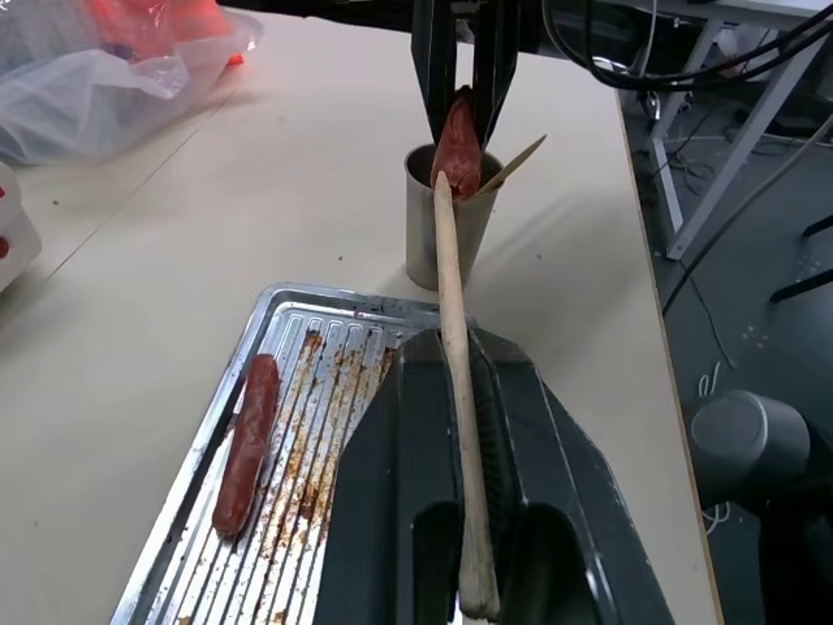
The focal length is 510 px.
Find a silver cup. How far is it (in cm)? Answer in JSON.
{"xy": [418, 207], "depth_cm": 30.7}
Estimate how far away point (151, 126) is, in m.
0.46
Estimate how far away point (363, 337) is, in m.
0.31
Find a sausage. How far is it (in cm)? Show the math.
Position in the image: (253, 430)
Endpoints: (227, 534), (271, 357)
Size in the image = √((271 - 227)² + (534 - 357)²) = 182 px
True size ≈ 9.5 cm
Distance = focal length · true size / size in the image = 510 · 9.5 / 182 = 26.6 cm
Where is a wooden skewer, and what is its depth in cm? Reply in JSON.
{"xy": [478, 582], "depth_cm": 6.5}
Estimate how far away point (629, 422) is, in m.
0.28
